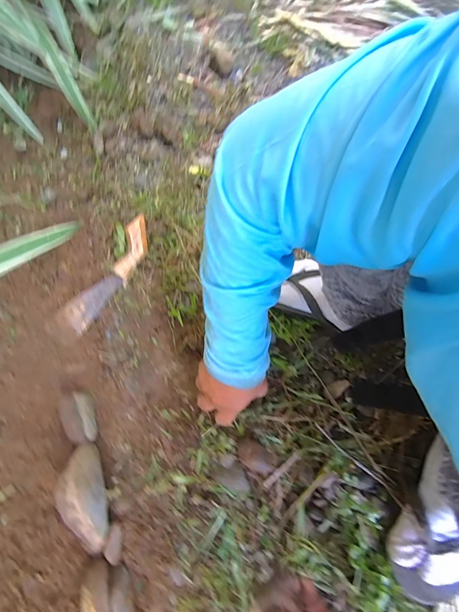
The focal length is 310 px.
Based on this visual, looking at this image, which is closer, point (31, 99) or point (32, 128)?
point (32, 128)

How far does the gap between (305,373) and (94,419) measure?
359 millimetres

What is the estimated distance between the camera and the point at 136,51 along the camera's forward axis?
2.447 feet

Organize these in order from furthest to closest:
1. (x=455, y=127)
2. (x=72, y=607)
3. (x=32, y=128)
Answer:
(x=32, y=128) > (x=72, y=607) > (x=455, y=127)

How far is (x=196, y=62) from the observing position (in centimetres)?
76.4

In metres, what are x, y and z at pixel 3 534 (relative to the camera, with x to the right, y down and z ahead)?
(-0.325, 0.328, 0.402)

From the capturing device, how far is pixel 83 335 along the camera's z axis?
1.760ft

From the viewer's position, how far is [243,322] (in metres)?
0.325

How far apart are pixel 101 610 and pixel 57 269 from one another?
530mm

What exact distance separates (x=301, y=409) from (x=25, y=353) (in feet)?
1.562

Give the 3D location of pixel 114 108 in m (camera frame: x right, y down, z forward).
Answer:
(-0.267, -0.448, 0.689)

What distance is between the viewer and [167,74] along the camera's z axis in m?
0.739

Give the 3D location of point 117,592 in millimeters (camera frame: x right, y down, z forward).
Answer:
(-155, 394, 400)

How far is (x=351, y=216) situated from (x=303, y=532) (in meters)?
0.454

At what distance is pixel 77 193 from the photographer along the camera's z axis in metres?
0.625

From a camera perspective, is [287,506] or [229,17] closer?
[287,506]

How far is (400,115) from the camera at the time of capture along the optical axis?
14.4cm

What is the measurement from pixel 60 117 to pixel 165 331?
58.4 cm

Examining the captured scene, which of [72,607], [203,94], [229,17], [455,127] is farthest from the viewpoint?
[229,17]

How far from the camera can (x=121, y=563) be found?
1.373 feet

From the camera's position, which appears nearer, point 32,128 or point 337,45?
point 32,128

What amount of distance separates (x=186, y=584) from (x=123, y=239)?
1.775ft

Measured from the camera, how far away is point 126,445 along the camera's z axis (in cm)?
46.3
